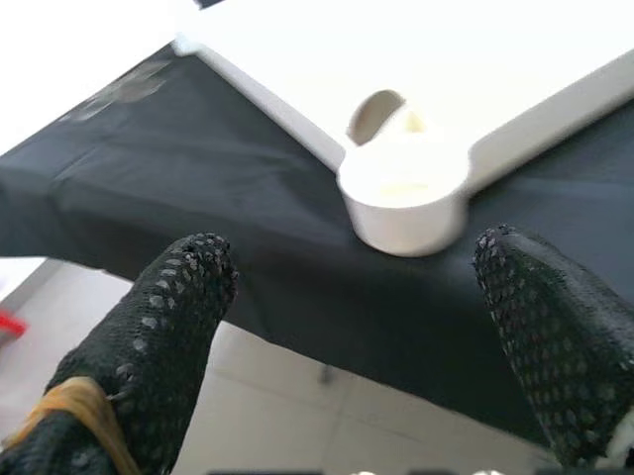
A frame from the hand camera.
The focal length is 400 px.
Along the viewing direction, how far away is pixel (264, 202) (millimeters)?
I'd estimate 293mm.
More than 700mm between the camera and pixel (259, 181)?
No.
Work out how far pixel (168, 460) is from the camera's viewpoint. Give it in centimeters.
Close to 6.5cm.
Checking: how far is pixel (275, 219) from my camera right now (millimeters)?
280mm, roughly.
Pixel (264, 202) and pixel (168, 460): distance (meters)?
It's about 0.236m.
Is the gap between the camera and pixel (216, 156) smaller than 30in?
Yes.
